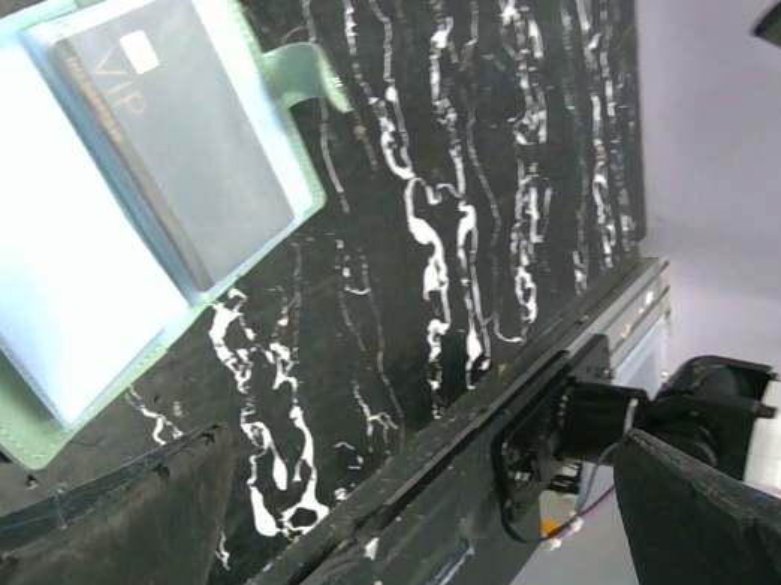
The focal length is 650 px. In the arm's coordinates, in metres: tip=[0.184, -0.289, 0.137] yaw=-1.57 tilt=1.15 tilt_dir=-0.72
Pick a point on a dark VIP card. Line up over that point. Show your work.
Dark VIP card: pixel (141, 63)
Where the gripper would land: (122, 393)
Offset right in the picture ≈ 0.003 m
Offset up in the picture ≈ 0.105 m
Picture right, in the arm's axes = (cos(yaw), sin(yaw)) = (cos(-1.57), sin(-1.57)) = (0.001, -1.000)
Picture up, in the arm's axes = (-sin(yaw), cos(yaw)) = (1.000, 0.001)
Move = offset right · picture right + offset up · picture up = 0.003 · (0.001, -1.000) + 0.105 · (1.000, 0.001) = (0.105, -0.003) m
Target = tip + move = (0.184, -0.289) + (0.105, -0.003) = (0.289, -0.292) m
Distance to move = √(0.105² + (-0.003)²) = 0.105 m
Lined up to begin with (within 0.02 m)? 0.105 ≥ 0.02, so no
